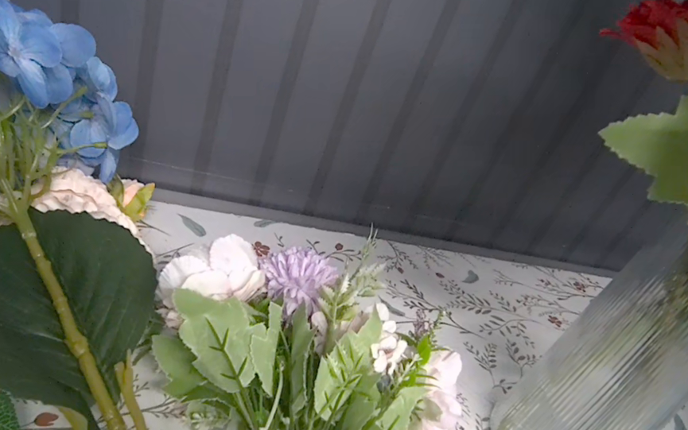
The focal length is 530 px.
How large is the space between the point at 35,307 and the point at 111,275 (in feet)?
0.132

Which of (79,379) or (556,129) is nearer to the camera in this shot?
(79,379)

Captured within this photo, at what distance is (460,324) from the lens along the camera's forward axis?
46.5 cm

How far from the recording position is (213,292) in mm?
270

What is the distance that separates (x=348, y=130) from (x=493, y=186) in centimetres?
17.5

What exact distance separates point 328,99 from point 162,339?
262 millimetres

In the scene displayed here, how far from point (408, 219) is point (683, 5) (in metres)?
0.347

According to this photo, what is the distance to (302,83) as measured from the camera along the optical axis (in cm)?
47.0

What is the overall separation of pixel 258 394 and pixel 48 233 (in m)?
0.145

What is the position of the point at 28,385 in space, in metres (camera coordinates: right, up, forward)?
(-0.128, -0.065, 0.207)

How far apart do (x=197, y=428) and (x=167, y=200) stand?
0.216 meters

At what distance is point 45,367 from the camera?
0.763 ft

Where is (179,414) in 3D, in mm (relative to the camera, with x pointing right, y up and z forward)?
(-97, -111, 301)

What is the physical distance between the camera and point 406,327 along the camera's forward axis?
0.435 m

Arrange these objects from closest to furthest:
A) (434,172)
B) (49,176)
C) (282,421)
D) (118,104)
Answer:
1. (282,421)
2. (49,176)
3. (118,104)
4. (434,172)

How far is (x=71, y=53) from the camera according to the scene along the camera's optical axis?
1.001 ft

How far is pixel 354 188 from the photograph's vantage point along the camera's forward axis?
542mm

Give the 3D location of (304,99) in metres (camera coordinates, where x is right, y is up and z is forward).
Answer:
(-0.035, 0.091, 0.479)

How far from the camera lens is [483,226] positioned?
1.998 ft

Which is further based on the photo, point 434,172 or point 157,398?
point 434,172

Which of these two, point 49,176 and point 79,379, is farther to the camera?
point 49,176

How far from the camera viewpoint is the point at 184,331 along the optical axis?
0.269m

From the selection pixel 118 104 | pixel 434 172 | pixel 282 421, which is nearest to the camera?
pixel 282 421
